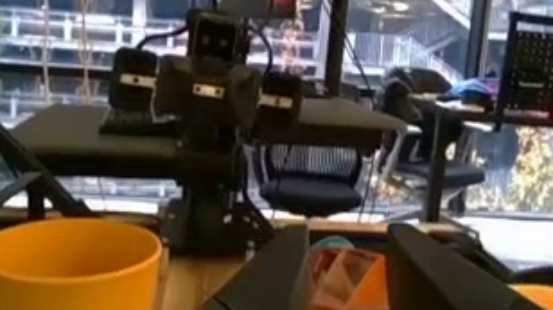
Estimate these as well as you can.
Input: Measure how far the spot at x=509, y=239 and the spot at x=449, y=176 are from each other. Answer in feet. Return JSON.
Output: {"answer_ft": 2.1}
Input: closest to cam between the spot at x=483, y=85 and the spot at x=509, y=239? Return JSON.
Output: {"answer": "spot at x=483, y=85"}
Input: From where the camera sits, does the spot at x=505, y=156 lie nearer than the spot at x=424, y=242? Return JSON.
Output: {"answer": false}
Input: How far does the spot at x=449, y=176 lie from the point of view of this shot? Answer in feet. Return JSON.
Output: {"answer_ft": 11.7}
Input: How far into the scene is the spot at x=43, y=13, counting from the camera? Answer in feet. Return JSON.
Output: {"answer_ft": 12.2}
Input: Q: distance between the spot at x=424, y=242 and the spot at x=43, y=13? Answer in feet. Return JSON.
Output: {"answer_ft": 13.2}
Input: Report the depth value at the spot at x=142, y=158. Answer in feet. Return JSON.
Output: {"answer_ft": 3.5}
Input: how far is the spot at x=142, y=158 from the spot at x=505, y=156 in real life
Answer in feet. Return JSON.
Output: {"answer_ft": 10.9}
